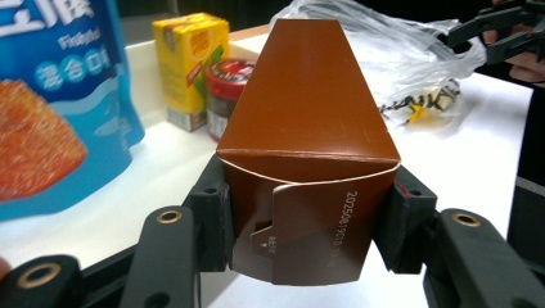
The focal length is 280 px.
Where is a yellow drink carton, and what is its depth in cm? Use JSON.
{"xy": [189, 63], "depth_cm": 26.5}
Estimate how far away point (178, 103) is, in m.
0.293
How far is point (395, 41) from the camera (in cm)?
48.4
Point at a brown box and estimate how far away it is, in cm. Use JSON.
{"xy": [309, 116], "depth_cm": 9.2}
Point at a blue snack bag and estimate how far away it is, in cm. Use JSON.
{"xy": [52, 116], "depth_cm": 17.9}
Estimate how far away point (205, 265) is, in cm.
7.9
